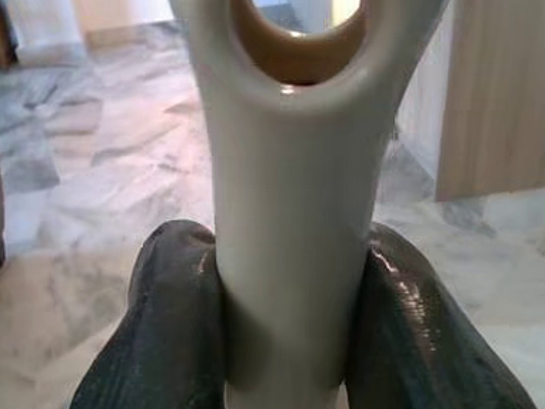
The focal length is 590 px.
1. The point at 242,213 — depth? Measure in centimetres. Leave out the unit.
7.2
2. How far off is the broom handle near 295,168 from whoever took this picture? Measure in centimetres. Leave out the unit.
6.6
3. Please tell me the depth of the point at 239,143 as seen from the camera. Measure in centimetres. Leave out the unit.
6.7
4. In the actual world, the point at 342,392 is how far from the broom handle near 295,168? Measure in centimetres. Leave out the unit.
4.6
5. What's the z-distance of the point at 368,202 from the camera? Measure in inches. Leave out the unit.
2.9
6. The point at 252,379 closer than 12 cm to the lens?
yes
